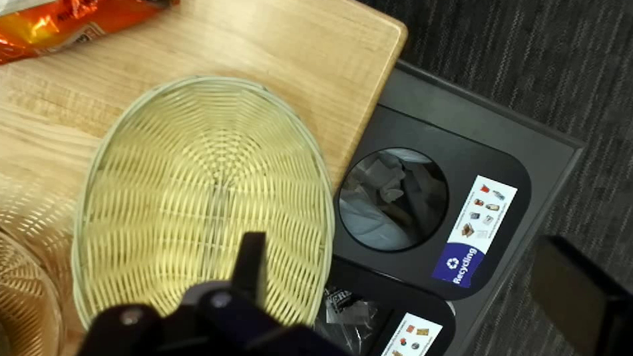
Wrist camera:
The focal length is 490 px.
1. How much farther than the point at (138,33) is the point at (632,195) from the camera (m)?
1.078m more distance.
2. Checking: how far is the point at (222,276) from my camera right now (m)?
Close to 0.374m.
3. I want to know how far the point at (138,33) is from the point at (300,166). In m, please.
0.142m or so.
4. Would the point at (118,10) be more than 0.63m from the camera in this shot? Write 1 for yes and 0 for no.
0
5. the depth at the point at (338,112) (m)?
Its depth is about 0.352m.
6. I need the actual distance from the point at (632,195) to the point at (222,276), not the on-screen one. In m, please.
approx 1.426m
